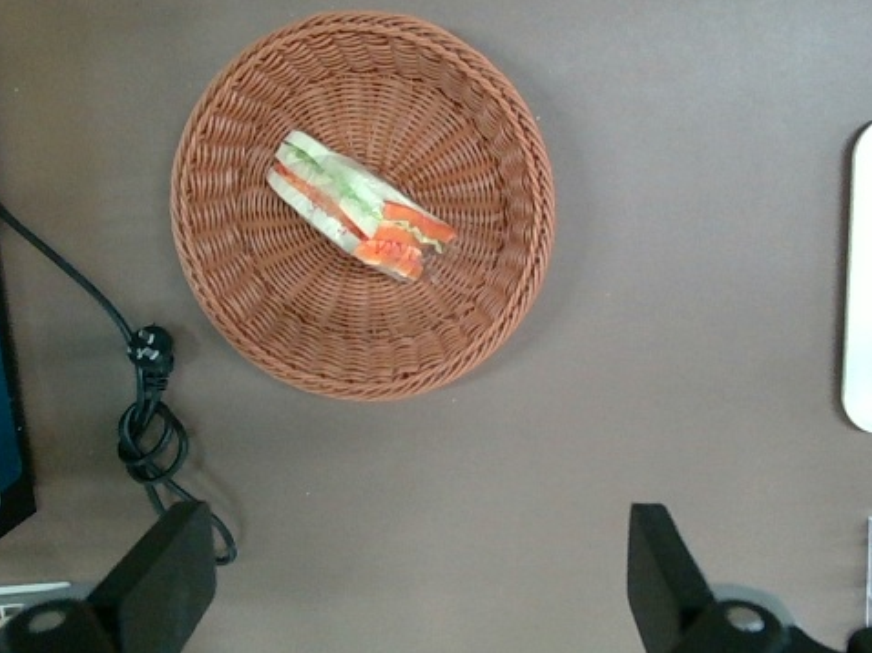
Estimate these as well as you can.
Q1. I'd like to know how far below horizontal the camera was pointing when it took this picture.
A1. 76 deg

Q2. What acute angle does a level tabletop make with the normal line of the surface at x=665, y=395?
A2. 90 deg

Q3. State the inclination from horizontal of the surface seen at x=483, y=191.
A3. 2 deg

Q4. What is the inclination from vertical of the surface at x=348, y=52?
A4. 32 deg

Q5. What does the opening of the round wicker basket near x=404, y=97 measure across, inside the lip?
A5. 27.4 cm

